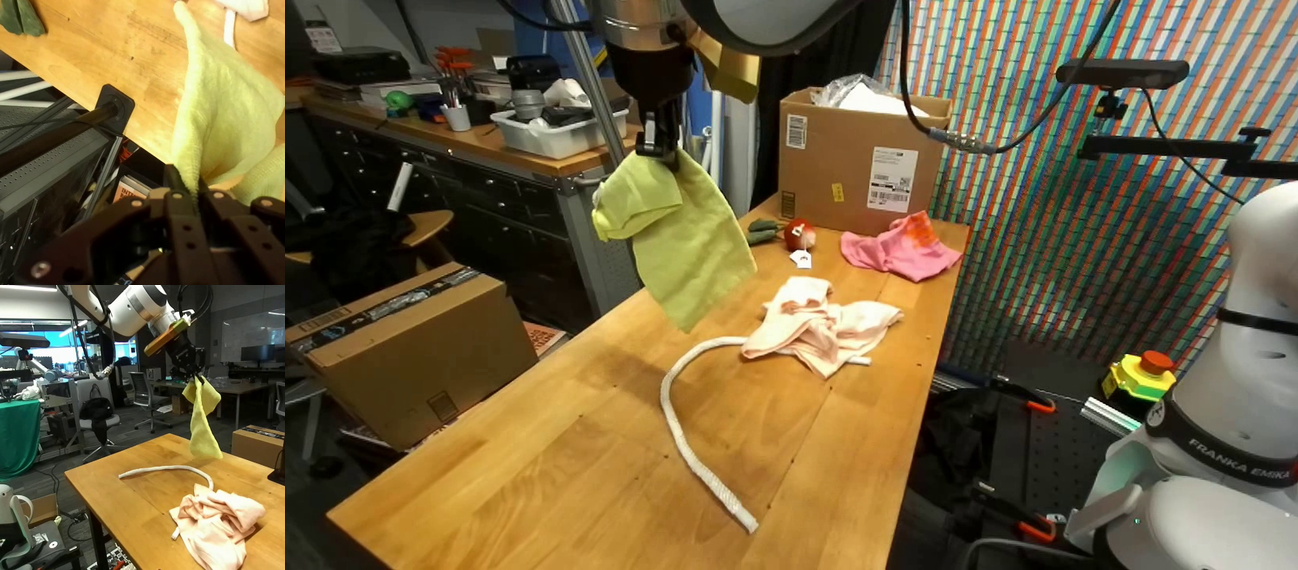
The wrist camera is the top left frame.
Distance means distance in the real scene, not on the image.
line length point (x=163, y=52) to point (x=280, y=273): 45.7cm.
point (x=128, y=172) observed depth: 114.2cm.
point (x=146, y=259) depth: 12.3cm.
point (x=163, y=52) depth value: 49.4cm.
Euclidean point (x=36, y=235)–point (x=163, y=201): 155.0cm.
